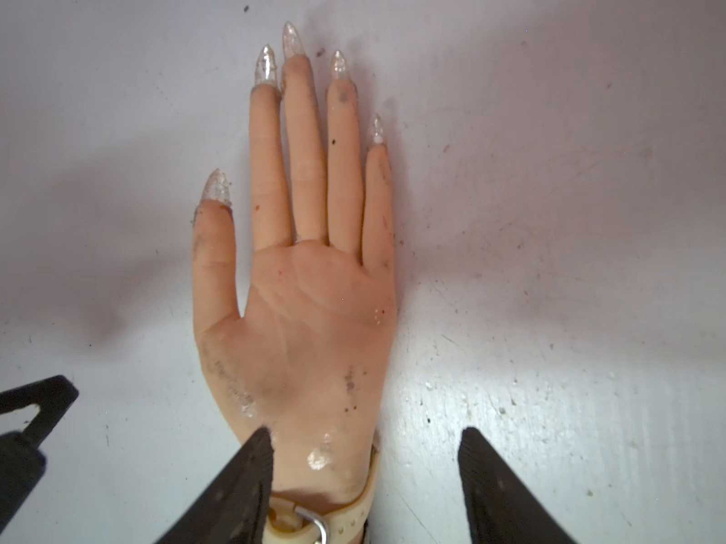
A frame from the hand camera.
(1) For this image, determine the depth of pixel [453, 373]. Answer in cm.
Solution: 14.3 centimeters.
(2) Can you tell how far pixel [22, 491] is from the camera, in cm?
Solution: 10.2 centimeters.
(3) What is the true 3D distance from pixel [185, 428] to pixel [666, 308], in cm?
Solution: 26.8 centimeters.
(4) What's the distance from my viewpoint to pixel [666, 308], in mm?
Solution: 112 millimeters.
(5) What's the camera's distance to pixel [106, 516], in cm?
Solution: 25.3 centimeters.
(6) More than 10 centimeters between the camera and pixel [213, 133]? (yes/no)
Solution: Yes.
